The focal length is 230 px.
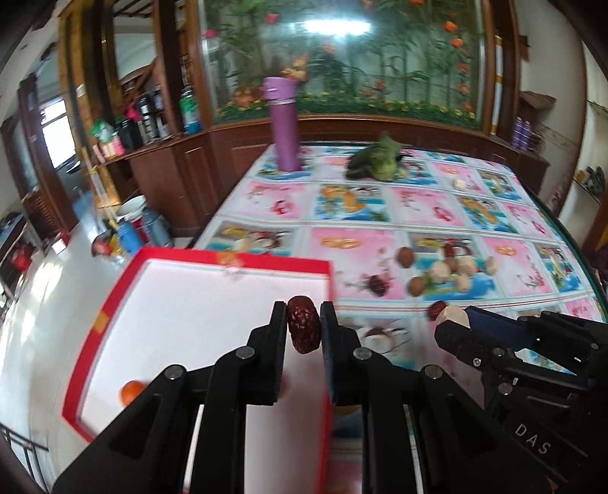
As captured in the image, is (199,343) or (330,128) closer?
(199,343)

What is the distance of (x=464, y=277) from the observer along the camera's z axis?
23.8 centimetres

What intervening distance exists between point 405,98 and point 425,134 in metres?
0.246

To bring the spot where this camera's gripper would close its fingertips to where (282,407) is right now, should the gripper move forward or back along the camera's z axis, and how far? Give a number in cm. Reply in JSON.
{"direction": "forward", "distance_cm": 3.3}

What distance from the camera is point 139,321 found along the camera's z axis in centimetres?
21.7

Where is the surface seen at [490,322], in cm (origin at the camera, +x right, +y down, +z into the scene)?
(12.0, 4.6, 10.7)

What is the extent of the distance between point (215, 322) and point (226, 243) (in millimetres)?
135

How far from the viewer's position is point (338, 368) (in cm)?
7.4

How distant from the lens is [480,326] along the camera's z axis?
0.373 feet

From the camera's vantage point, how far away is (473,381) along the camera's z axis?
155 mm

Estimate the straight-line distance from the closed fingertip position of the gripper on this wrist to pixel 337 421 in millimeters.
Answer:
114

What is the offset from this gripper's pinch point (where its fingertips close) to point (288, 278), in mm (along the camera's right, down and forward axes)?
(-15, -2, 143)

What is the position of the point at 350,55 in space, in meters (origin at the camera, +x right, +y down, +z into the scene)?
(0.273, -1.079, 0.939)

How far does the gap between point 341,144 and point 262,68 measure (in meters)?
0.885

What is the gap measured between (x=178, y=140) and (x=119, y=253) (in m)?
1.121

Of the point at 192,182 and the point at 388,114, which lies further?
the point at 192,182

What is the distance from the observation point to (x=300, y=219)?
0.369m

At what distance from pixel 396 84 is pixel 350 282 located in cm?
134.8

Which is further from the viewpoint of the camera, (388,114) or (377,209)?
(388,114)

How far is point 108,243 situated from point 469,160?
2422 mm

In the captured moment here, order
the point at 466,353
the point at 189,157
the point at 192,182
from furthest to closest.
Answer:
the point at 192,182 > the point at 189,157 > the point at 466,353

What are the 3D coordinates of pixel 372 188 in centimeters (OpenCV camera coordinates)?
(14.0, -12.3, 43.7)

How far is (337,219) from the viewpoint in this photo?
36.4 centimetres

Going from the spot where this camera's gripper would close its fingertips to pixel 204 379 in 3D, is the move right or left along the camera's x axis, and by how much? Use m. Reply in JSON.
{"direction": "left", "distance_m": 0.034}

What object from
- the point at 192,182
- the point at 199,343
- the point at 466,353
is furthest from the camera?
the point at 192,182

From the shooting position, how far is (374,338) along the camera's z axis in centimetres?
21.3

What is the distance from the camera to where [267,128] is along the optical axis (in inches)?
46.90
